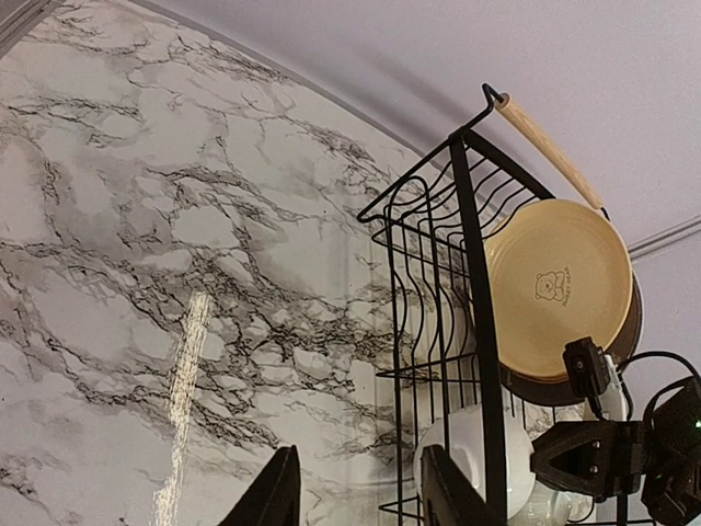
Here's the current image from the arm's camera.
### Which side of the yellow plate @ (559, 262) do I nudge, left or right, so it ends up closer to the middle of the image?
Right.

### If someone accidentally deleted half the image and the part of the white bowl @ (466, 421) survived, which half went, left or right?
Left.

